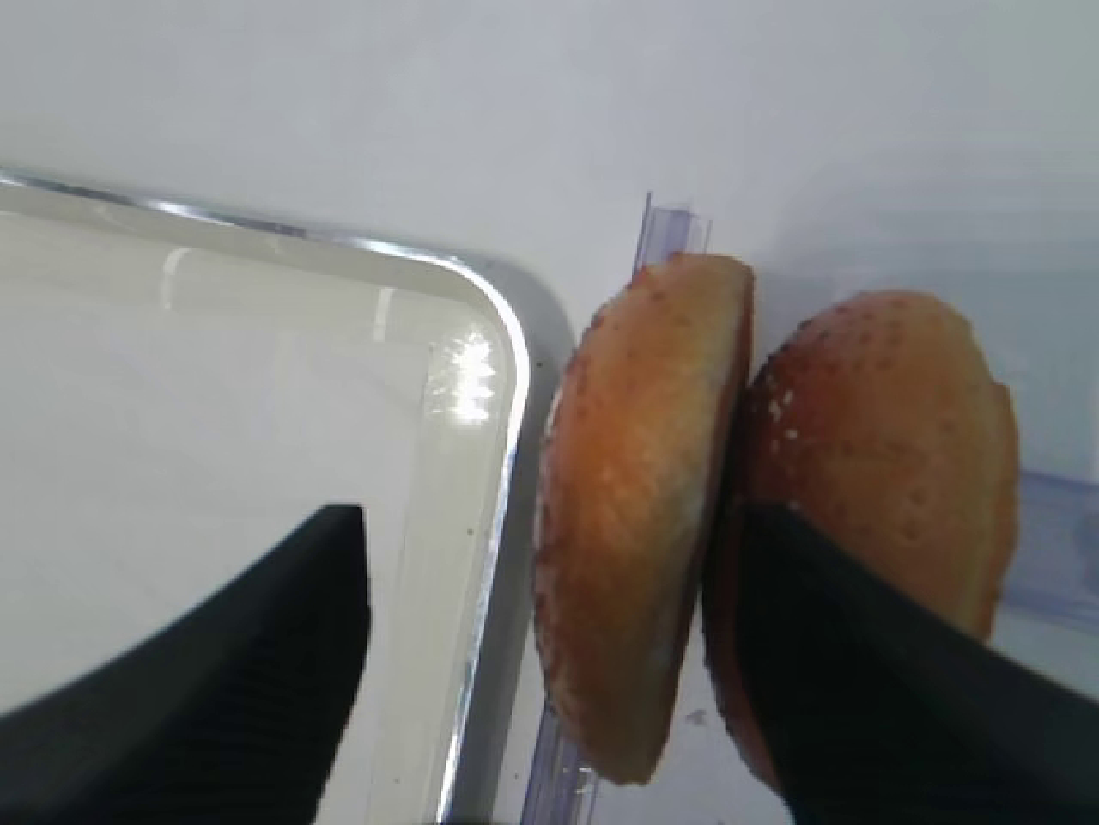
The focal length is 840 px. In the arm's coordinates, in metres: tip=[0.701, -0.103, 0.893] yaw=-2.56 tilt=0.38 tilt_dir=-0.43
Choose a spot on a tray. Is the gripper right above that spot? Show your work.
Tray: pixel (218, 373)
Where the gripper would land: (551, 558)
Gap right in the picture ≈ -0.114 m
Gap up in the picture ≈ 0.021 m
Picture right, in the arm's axes = (cos(yaw), sin(yaw)) = (cos(-2.56), sin(-2.56)) = (-0.836, -0.549)
Picture up, in the arm's axes = (-sin(yaw), cos(yaw)) = (0.549, -0.836)
Move = gap right × picture right + gap up × picture up = -0.114 × (-0.836, -0.549) + 0.021 × (0.549, -0.836) = (0.107, 0.045) m
Goal = tip + move = (0.701, -0.103) + (0.107, 0.045) = (0.808, -0.058) m
Distance to move = √(0.107² + 0.045²) = 0.116 m
Lined up (within 0.02 m)? 0.116 ≥ 0.02, so no
